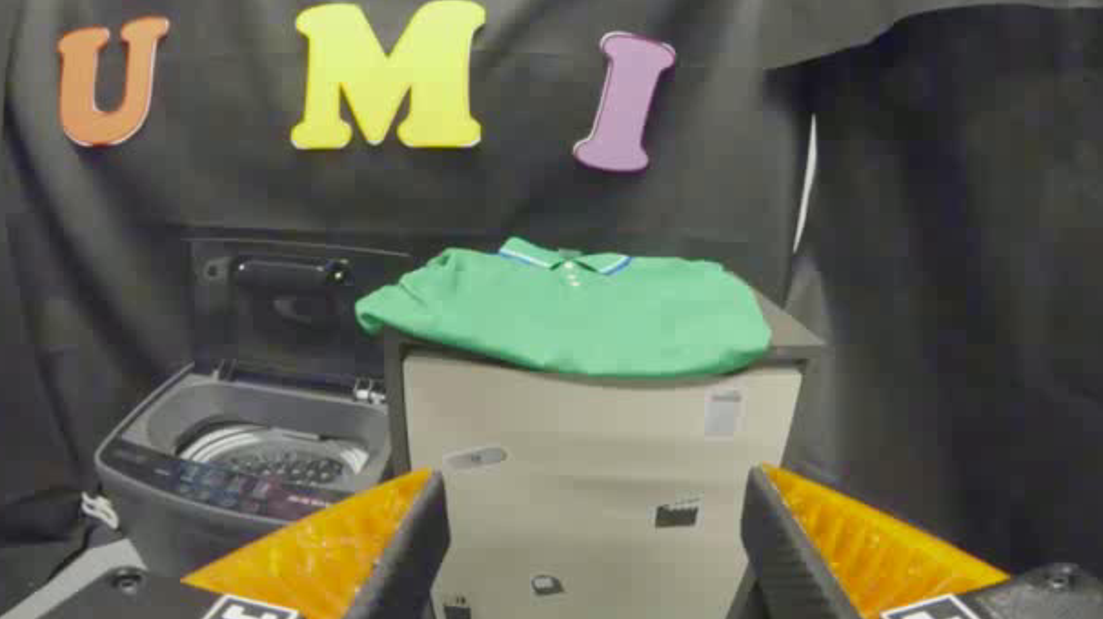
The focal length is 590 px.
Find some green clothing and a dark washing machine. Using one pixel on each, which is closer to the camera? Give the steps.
Green clothing: at (616, 317), depth ≈ 52.6 cm
Dark washing machine: at (252, 439), depth ≈ 68.3 cm
Compare the depths: 52.6 < 68.3
Closer: green clothing
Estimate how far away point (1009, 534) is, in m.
0.511
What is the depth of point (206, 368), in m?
0.735
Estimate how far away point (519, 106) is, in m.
1.017
